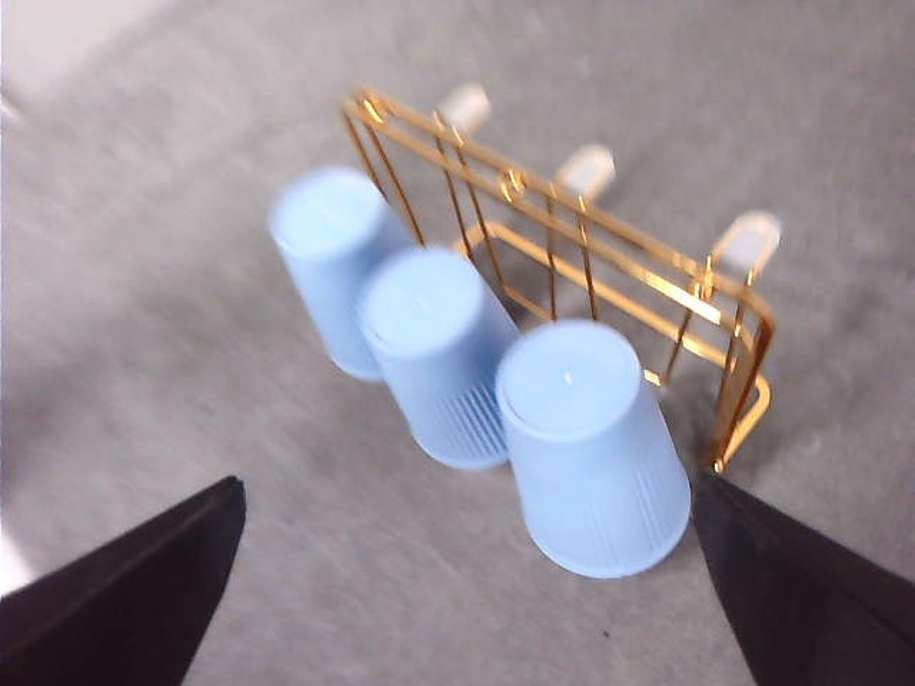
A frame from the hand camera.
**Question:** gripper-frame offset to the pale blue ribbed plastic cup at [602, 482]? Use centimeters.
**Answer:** 5.2 right / 7.2 down / 11.3 forward

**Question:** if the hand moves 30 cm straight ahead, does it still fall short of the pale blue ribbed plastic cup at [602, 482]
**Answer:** no

